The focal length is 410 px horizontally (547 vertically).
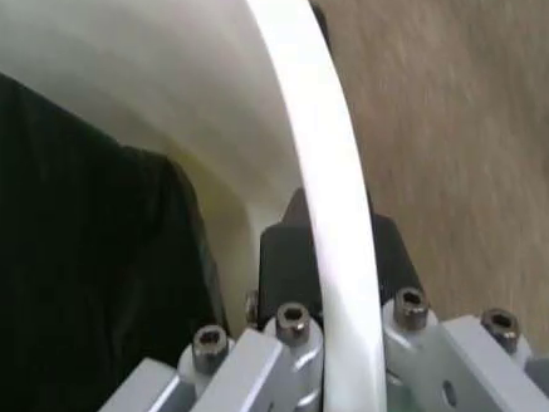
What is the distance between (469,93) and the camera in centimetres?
35.1

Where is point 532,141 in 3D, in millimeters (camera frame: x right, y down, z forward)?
(208, -39, 330)

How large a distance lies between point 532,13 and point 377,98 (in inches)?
5.54

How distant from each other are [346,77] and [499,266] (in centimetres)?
17.8

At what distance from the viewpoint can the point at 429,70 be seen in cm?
36.3

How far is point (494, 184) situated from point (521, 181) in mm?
21

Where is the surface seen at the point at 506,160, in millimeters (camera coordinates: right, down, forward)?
(189, -28, 333)

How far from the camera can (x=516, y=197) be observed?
0.325 metres

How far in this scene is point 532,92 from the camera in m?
0.338

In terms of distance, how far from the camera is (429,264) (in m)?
0.331

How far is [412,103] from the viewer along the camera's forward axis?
361 millimetres

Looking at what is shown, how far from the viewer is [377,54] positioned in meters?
0.378

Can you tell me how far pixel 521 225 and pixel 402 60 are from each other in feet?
0.473

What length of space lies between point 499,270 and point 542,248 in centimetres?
3.4

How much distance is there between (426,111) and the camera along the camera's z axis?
35.7cm

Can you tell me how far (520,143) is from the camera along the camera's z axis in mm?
332

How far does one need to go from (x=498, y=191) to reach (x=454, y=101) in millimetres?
68

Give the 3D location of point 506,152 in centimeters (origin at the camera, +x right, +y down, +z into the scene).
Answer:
(19.0, -3.3, 33.4)
